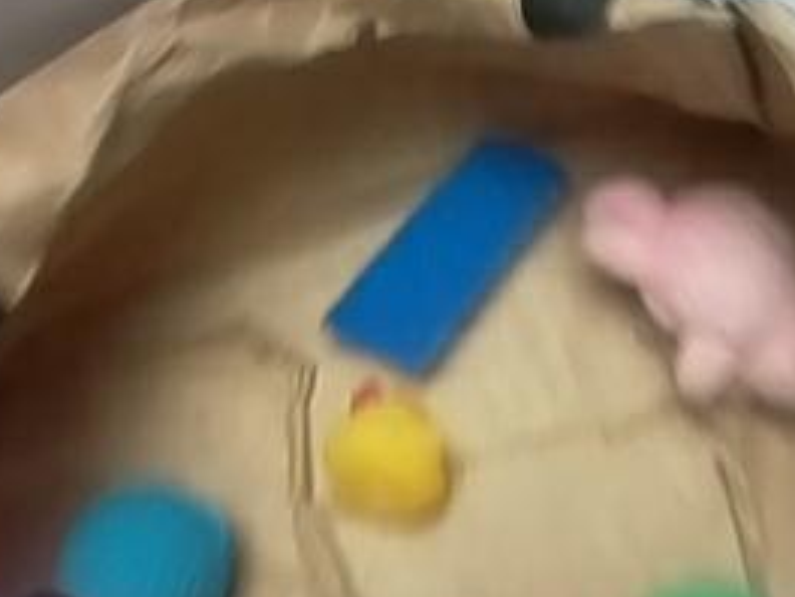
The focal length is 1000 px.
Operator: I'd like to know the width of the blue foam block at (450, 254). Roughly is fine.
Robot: I'd put it at 3 centimeters.
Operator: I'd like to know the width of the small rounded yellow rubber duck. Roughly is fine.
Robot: I'd put it at 3 centimeters.
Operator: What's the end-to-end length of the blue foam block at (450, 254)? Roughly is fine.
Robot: I'd guess 7 centimeters.
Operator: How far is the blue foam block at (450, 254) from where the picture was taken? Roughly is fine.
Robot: It's roughly 27 centimeters from the lens.
